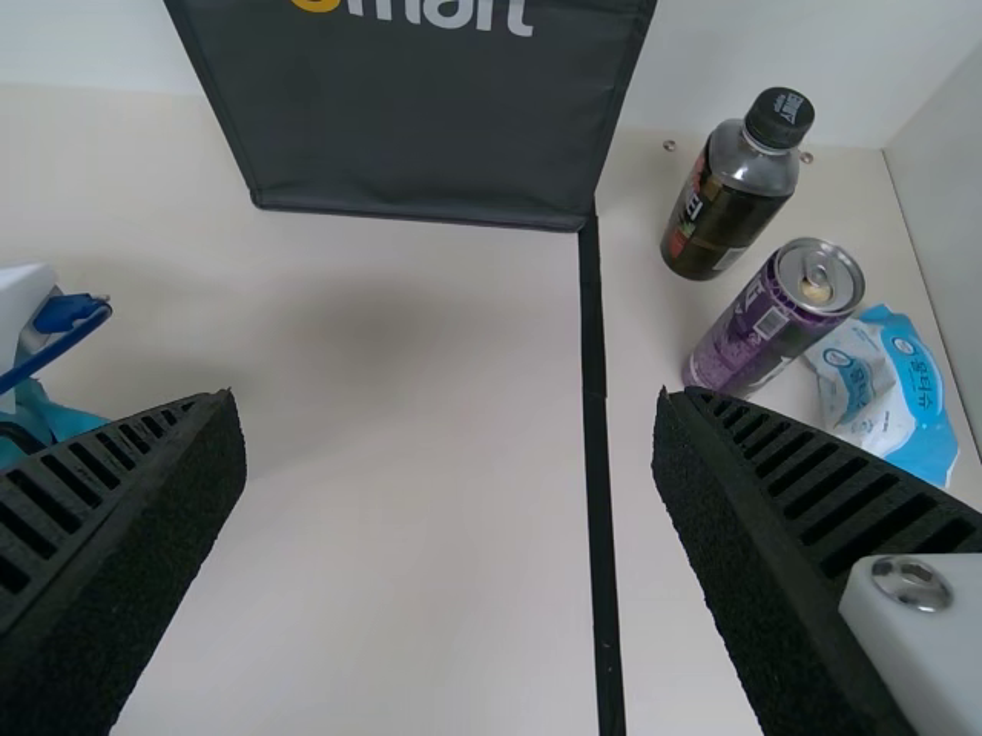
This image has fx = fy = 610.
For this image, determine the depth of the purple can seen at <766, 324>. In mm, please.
371 mm

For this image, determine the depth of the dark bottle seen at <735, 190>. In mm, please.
429 mm

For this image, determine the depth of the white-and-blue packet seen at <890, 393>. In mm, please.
416 mm

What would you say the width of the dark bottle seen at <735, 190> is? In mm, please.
71 mm

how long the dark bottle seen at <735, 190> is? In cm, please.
16.7 cm

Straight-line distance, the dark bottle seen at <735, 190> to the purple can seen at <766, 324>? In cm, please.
11.6 cm

